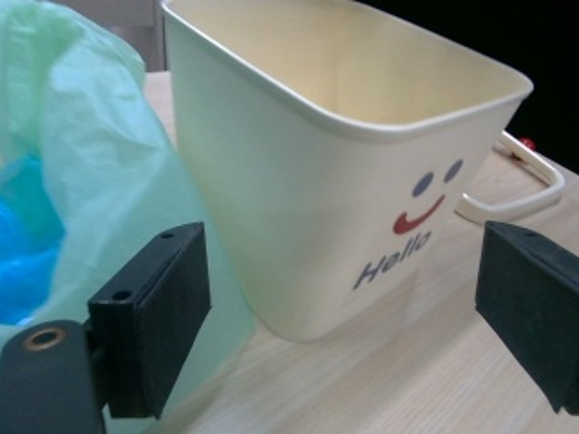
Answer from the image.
1. How far into the scene is the bin at (319,181), counting from the camera? Use centimetres. Reply in plain English.
Looking through the camera, the bin at (319,181) is about 15.1 cm away.
2. Estimate the camera's range to the bag at (66,154). Use centimetres. Reply in plain English.
The depth at the bag at (66,154) is 14.6 cm.
3. Which is the far one, point (512,187) or point (163,335)? Reply in plain English.
Looking at point (512,187) and point (163,335), the one further back is point (512,187).
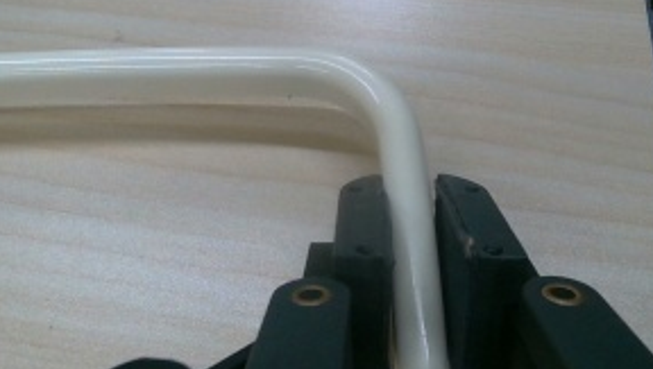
4. How far into the scene is the cream tube at (166,71), counting from the camera? Use centimetres. Reply in plain English.
Looking through the camera, the cream tube at (166,71) is about 13.1 cm away.
5. Estimate the camera's range to point (91,21). Use centimetres. Reply in plain English.
The depth at point (91,21) is 15.9 cm.
6. Which is the far one, point (529,107) or point (617,265)? Reply in plain English.
Looking at point (529,107) and point (617,265), the one further back is point (529,107).
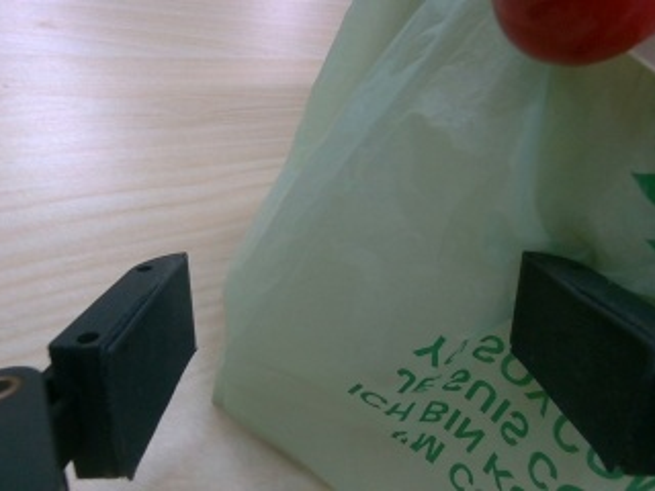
7. How far into the scene is the bag at (418,254), counting from the camera? Use centimetres. Reply in plain English.
Looking through the camera, the bag at (418,254) is about 9.4 cm away.
8. Estimate the camera's range to point (267,183). Use centimetres. Reply in plain English.
The depth at point (267,183) is 23.0 cm.
9. Which is the far one, point (48,322) or point (594,258)? Reply in plain English.
Looking at point (48,322) and point (594,258), the one further back is point (48,322).
